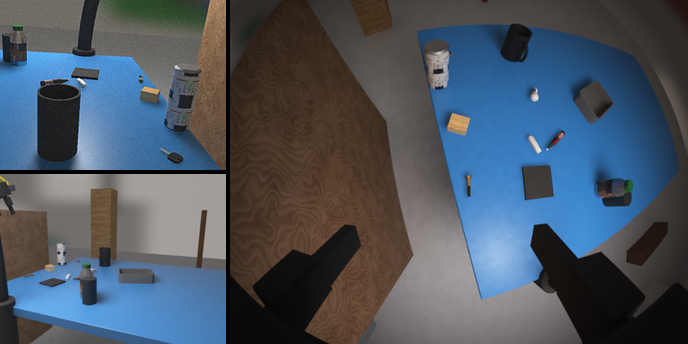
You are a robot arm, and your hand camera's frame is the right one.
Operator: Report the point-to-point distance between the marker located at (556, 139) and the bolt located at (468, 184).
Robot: around 25.8 centimetres
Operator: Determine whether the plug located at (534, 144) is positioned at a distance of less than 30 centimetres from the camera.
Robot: nope
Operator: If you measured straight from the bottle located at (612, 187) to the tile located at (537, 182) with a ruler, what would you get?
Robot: around 21.6 centimetres
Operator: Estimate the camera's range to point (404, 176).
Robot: around 100.8 centimetres
